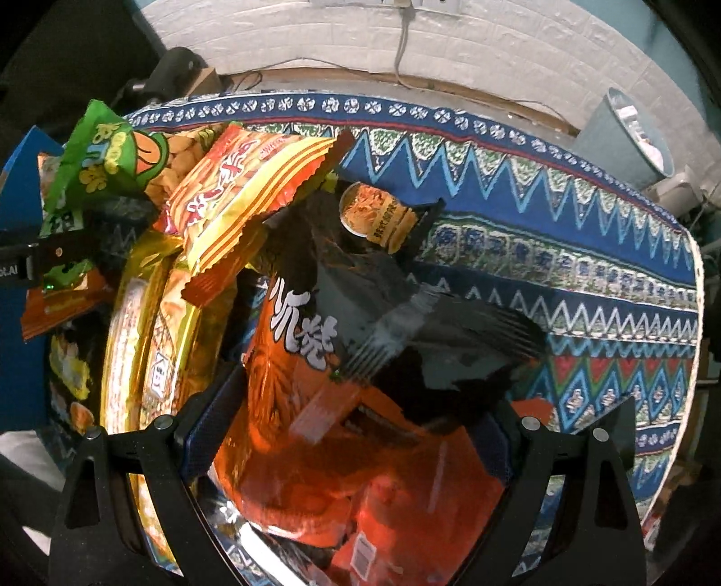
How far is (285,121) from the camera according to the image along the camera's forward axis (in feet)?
0.505

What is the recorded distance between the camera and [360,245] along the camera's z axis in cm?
11.8

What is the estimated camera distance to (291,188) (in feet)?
0.288

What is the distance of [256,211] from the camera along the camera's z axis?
0.088 m

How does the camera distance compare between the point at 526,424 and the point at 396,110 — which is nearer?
the point at 526,424

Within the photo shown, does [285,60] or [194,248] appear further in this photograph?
[285,60]

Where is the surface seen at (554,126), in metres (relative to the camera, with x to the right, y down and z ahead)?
(0.616, -0.503, 0.556)

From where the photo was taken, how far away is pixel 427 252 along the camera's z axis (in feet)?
0.503

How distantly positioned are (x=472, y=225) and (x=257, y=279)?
131 mm

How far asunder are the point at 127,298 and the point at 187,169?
82 millimetres

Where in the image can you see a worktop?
(608, 270)

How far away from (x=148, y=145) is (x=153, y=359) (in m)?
0.119

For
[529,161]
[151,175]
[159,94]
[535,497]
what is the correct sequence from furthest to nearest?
[159,94] → [529,161] → [151,175] → [535,497]

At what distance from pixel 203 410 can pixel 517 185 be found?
0.196 metres

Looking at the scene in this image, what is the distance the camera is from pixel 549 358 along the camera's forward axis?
0.143m

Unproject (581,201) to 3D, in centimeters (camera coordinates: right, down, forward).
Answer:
(15.9, -6.3, 13.4)

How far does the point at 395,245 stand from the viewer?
0.125 meters

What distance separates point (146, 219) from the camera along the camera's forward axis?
159mm
